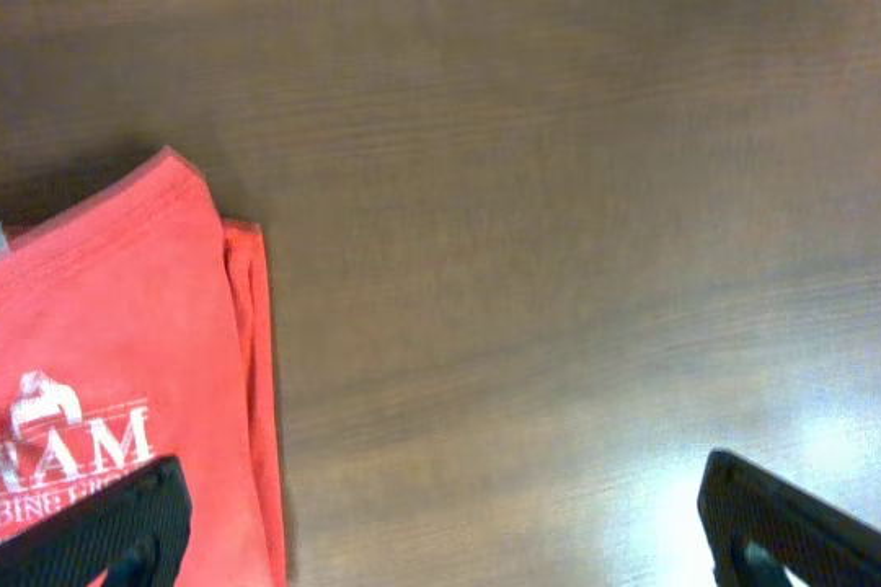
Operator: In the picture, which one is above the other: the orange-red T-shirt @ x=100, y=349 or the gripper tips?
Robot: the orange-red T-shirt @ x=100, y=349
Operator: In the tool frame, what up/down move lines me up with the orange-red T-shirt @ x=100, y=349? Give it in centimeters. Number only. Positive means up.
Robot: -7.4
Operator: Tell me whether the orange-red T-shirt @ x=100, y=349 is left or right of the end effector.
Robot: left
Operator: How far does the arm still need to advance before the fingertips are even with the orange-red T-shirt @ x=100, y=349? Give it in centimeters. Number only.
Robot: 16.2
